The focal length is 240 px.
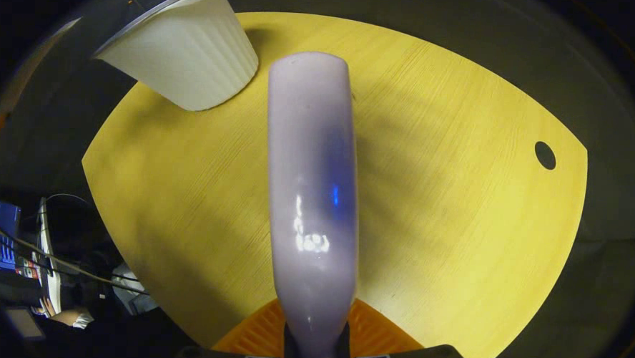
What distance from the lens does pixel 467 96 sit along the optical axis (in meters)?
0.203

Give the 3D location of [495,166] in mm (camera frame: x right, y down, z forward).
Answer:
(181, -22, 184)

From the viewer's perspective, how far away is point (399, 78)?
215mm

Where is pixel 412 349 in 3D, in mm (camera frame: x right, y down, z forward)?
(41, 78, 64)

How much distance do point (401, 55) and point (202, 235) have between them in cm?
31.7

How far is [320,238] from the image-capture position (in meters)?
0.081

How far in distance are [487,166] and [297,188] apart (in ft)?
0.675

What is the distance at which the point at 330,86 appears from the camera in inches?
3.46

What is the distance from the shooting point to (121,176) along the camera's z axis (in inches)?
9.60

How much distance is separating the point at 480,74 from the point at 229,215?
350 mm

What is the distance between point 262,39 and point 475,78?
27.5 centimetres

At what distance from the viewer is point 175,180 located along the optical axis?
0.743 ft

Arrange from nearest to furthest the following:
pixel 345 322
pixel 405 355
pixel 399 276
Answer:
pixel 405 355 → pixel 345 322 → pixel 399 276

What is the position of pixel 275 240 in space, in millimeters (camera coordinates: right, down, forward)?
(-17, 28, 88)

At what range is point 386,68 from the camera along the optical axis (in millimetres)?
219

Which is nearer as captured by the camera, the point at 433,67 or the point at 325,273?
the point at 325,273

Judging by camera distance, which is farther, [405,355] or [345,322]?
[345,322]

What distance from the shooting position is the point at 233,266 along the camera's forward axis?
19.8 cm

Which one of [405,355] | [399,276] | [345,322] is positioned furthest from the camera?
[399,276]

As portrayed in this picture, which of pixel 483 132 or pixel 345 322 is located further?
pixel 483 132

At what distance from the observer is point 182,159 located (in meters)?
0.231

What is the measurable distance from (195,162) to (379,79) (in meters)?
0.220

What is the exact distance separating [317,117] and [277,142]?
19 millimetres
